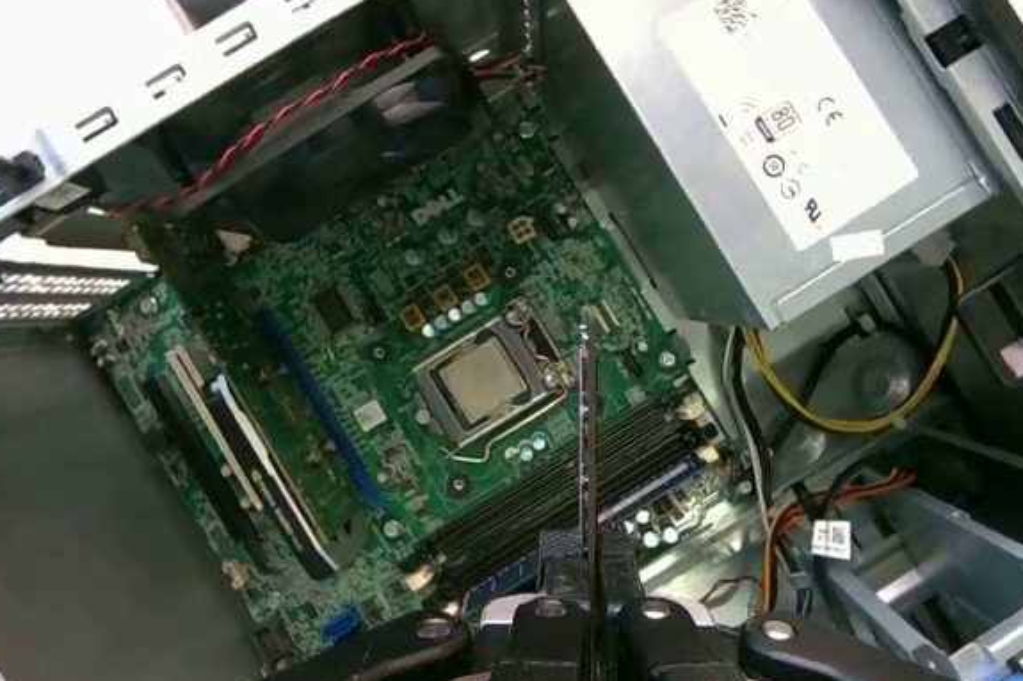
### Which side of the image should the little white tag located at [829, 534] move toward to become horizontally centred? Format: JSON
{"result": "left"}

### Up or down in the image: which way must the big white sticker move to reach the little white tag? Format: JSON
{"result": "down"}

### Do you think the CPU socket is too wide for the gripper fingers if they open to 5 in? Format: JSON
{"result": false}

